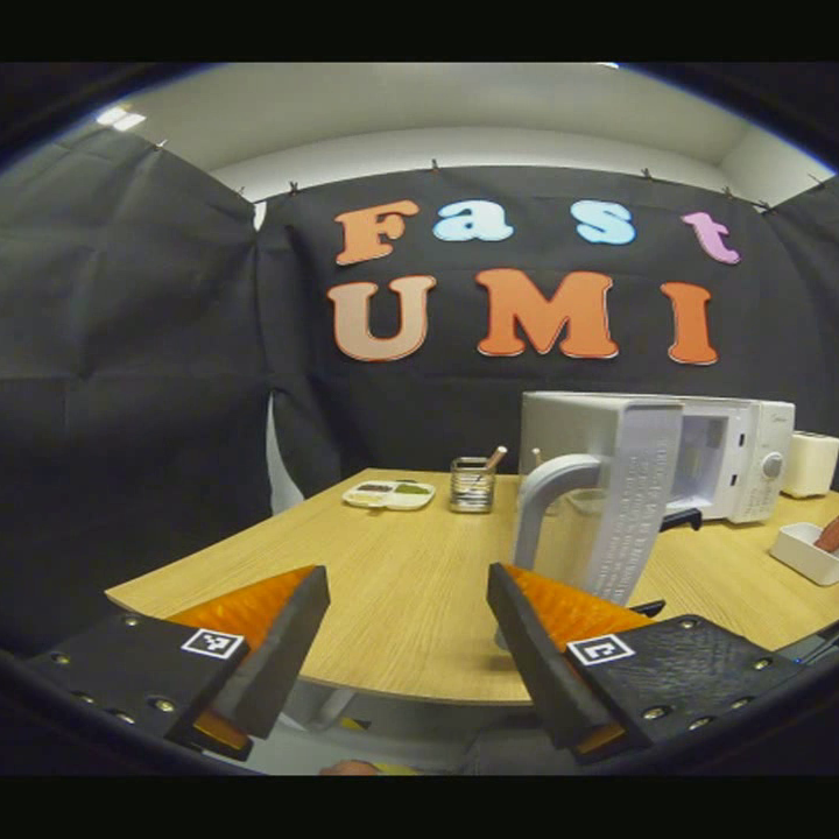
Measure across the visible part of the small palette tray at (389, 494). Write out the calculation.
Real size ~ 18.4 cm
Edges: (344, 492), (434, 497)
Apparent size = sqrt((434 - 344)**2 + (497 - 492)**2) = 90 px
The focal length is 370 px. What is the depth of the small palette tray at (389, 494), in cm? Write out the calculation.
Distance = focal length * real size / apparent size = 370 * 18.4 / 90 = 75.6 cm
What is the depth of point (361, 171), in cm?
111.8
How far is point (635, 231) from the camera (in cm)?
79.6
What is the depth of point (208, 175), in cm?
89.5
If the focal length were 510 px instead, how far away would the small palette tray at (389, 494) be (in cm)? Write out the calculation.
Distance = focal length * real size / apparent size = 510 * 18.4 / 90 = 104.3 cm
